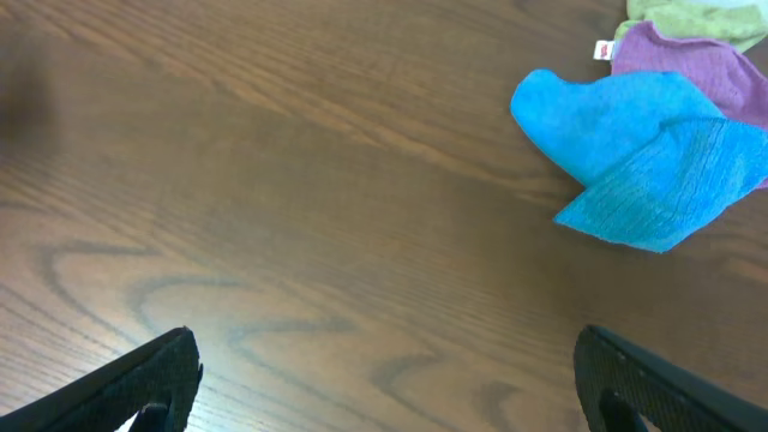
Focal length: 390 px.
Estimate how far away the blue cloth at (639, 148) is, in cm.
40.6
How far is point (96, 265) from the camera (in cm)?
36.0
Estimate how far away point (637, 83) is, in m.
0.398
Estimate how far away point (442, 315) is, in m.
0.365
